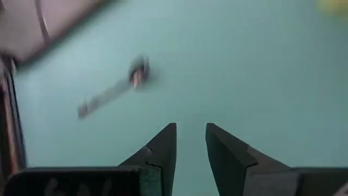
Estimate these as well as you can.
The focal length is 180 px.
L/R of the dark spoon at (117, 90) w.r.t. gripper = Left
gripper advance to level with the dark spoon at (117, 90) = 8.6 in
